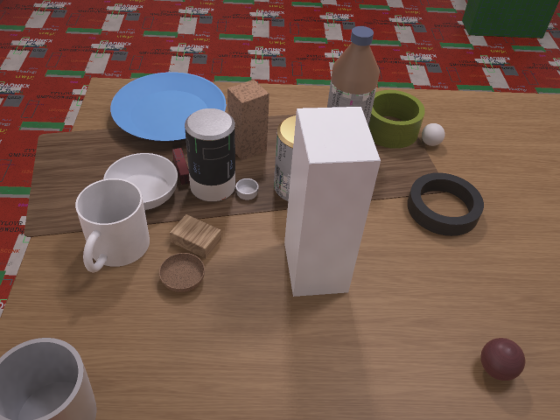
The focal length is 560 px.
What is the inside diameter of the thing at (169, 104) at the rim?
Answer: 182 mm
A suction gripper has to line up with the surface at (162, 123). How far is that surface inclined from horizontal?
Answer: 0 deg
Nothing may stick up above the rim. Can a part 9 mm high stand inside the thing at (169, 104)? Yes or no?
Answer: yes
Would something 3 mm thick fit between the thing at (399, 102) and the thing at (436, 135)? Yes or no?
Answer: yes
